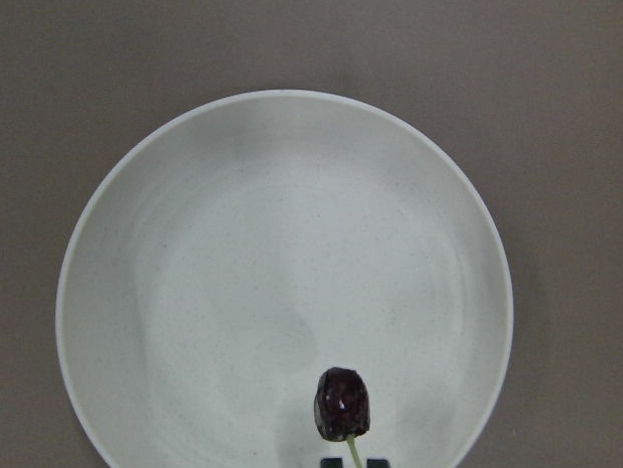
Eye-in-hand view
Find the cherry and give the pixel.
(x=342, y=405)
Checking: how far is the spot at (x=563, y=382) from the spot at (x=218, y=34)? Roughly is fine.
around 9 in
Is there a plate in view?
yes
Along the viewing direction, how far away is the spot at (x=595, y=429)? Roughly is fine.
around 9 in
